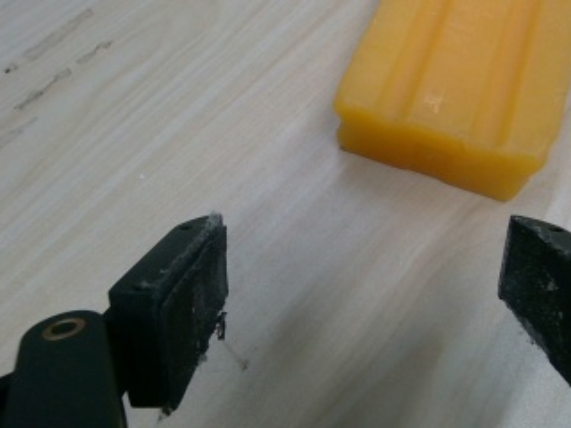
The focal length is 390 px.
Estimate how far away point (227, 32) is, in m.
0.18
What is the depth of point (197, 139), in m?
0.16
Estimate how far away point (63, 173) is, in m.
0.16
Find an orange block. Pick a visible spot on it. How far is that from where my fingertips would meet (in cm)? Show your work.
Where the fingertips would meet: pixel (363, 239), depth ≈ 11.4 cm
Orange block: pixel (461, 84), depth ≈ 12.6 cm
Ahead = object depth − fingertip depth = 12.6 − 11.4 = 1.2 cm
Right of the fingertips ≈ 3.3 cm
Down from the fingertips ≈ -5.0 cm
Distance = √(ahead² + right² + down²) = √(1.2² + 3.3² + (-5.0)²) = 6.1 cm
